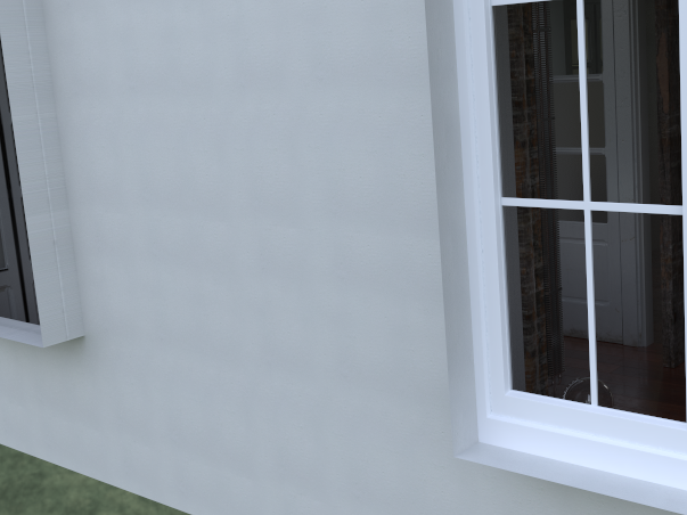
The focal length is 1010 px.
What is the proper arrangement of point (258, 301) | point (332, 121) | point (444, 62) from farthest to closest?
point (258, 301)
point (332, 121)
point (444, 62)

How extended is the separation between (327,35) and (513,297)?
5.51ft

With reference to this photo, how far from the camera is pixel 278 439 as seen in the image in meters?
3.82

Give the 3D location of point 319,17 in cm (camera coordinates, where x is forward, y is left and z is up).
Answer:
(325, 8, 78)

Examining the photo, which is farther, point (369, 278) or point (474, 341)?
point (369, 278)

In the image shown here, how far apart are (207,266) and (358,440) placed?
0.91 metres

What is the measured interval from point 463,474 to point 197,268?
1350 millimetres

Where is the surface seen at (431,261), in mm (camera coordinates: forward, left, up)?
(3144, -275, -12)

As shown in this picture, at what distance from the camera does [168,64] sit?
150 inches

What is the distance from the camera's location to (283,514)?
3.89m

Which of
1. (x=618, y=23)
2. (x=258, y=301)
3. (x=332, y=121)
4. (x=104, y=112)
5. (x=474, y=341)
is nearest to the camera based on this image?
(x=474, y=341)

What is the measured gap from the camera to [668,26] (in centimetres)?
514

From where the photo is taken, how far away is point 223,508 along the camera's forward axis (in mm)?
4139

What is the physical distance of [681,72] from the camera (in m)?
2.35

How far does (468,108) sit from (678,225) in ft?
9.97

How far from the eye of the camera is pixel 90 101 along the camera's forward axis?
13.8ft

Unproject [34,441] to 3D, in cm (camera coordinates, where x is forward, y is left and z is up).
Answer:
(508, 151, -90)

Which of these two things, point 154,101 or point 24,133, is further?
point 24,133

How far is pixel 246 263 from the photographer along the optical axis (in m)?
3.74

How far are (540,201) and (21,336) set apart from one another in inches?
111

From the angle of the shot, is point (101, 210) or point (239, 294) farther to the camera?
point (101, 210)

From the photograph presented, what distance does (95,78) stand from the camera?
414 centimetres

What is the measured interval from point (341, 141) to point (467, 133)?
0.62 metres
